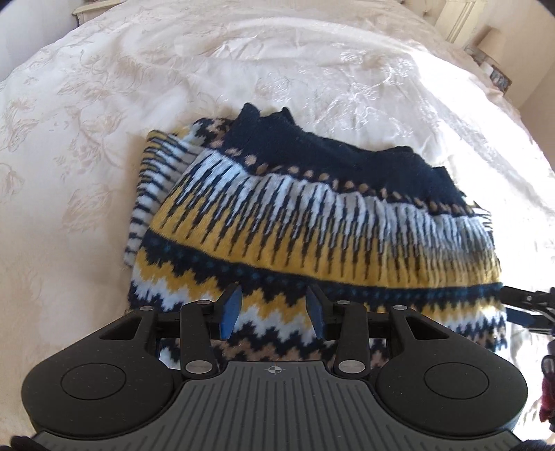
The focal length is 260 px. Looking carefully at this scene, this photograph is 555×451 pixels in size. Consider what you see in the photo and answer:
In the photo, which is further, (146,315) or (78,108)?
(78,108)

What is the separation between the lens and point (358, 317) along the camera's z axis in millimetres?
89

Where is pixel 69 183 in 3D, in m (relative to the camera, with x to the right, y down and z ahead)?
(-0.205, -0.049, 0.191)

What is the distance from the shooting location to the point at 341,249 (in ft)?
0.690

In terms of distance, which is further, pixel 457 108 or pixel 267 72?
pixel 457 108

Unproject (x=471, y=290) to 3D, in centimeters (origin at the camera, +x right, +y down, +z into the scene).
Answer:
(20.9, 6.1, 21.9)

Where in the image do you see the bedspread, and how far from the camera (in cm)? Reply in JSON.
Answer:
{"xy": [104, 104], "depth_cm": 23.2}

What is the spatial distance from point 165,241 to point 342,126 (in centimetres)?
25.1

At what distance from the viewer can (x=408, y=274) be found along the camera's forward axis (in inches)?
8.40

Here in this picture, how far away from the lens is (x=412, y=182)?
259 millimetres

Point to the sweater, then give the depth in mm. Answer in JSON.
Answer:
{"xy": [312, 222], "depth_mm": 214}

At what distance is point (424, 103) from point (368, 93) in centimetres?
14.3

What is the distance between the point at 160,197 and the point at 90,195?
7.7cm

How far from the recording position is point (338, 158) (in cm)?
25.9

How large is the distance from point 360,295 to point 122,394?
0.603ft

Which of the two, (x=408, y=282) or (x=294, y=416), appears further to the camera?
(x=408, y=282)

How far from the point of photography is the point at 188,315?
90 millimetres

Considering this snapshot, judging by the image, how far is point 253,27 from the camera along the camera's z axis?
423mm

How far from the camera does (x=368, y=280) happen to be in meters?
0.204
